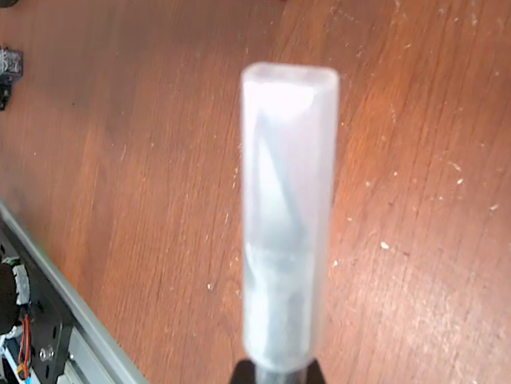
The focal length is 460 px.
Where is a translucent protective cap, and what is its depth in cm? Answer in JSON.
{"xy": [290, 96], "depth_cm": 6.6}
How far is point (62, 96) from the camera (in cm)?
42.5
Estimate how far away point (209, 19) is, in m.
0.286
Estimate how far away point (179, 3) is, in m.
0.308
